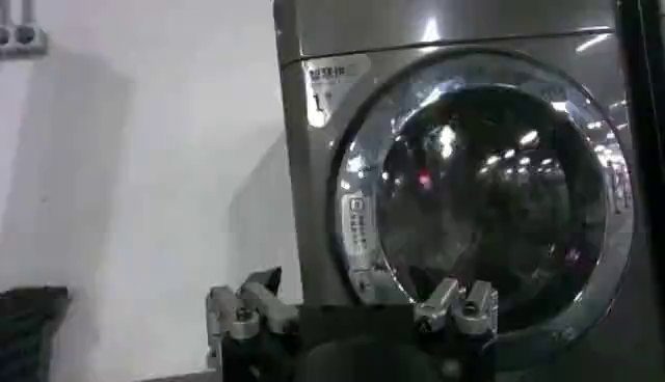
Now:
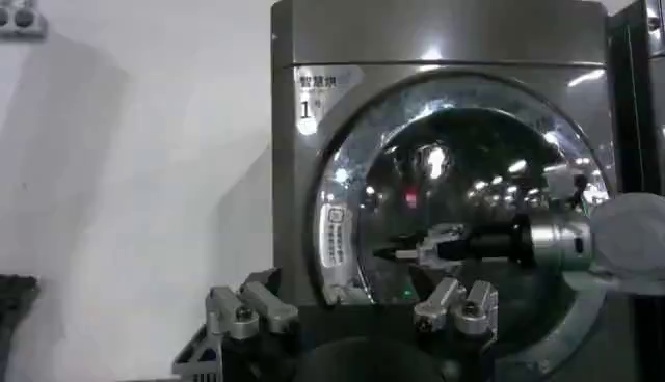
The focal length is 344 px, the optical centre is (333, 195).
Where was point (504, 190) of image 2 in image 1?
[517, 163]
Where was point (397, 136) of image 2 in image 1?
[409, 120]
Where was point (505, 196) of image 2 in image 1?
[518, 169]
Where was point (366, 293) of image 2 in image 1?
[391, 275]
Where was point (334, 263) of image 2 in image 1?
[358, 250]
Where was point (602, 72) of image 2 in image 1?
[610, 35]
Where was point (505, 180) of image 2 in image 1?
[517, 152]
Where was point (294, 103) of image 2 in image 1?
[305, 97]
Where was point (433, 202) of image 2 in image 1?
[448, 182]
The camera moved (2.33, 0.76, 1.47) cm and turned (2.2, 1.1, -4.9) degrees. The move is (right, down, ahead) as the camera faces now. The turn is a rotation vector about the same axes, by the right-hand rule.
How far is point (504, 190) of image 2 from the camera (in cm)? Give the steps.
Same point in image 1: (517, 163)
Lens distortion: small
Without the rotation = (517, 163) rotated by (-2.2, -1.1, 4.9) degrees = (510, 192)
Disparity in x = 510 - 504 = 6 px, too small to triangulate
Depth ≈ 69.2 cm
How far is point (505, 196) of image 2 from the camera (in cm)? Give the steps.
Same point in image 1: (518, 169)
Lens distortion: small
Without the rotation = (518, 169) rotated by (-2.2, -1.1, 4.9) degrees = (510, 198)
Disparity in x = 510 - 505 = 5 px, too small to triangulate
Depth ≈ 69.0 cm
